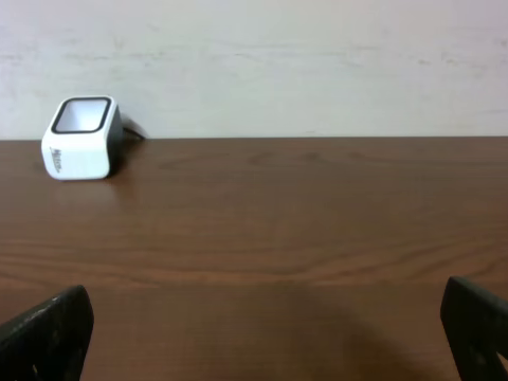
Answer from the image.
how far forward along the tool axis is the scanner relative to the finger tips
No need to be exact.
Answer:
37 cm.
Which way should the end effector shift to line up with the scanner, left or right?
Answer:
Left.
